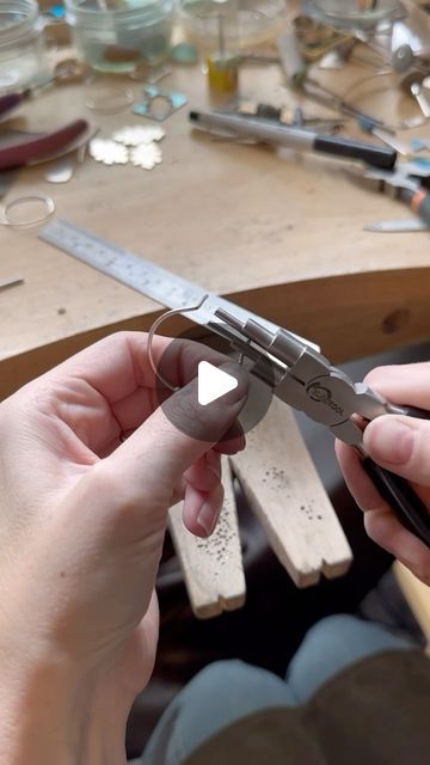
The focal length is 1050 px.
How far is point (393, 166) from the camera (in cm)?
52.6
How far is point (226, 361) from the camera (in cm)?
38.8
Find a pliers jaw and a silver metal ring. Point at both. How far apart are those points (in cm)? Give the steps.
Pliers jaw: at (305, 378), depth ≈ 37.4 cm
Silver metal ring: at (152, 338), depth ≈ 41.3 cm
Difference in the image plane ≈ 5.9 cm
Depth difference = 41.3 - 37.4 = 3.9 cm
Distance = √(difference in the image plane² + depth difference²) = √(5.9² + 3.9²) = 7.1 cm
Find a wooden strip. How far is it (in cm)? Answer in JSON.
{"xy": [292, 499], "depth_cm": 45.8}
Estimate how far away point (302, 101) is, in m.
0.594
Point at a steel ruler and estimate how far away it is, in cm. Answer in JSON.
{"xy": [141, 275], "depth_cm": 48.4}
